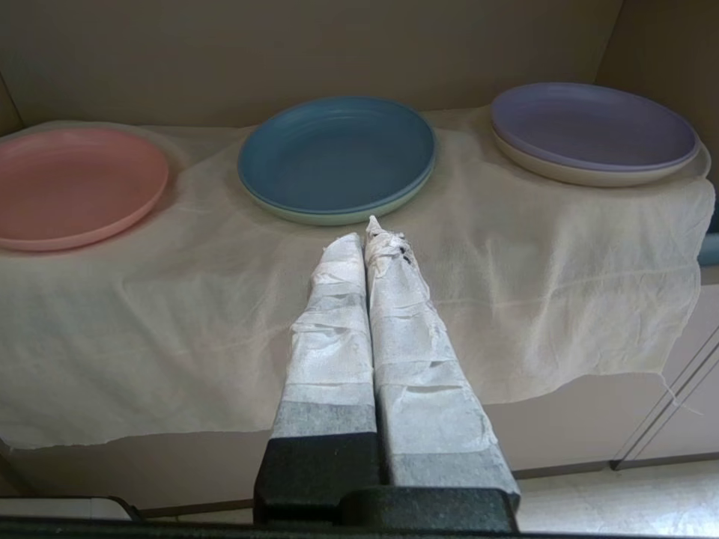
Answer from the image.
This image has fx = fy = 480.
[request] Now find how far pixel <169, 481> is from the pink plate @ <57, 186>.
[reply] 39.5 centimeters
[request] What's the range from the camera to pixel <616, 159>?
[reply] 47.2 centimeters
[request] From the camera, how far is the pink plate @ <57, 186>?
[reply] 46.9 centimeters
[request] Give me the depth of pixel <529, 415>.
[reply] 62.1 centimeters
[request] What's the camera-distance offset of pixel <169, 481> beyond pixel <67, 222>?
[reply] 18.7 centimeters
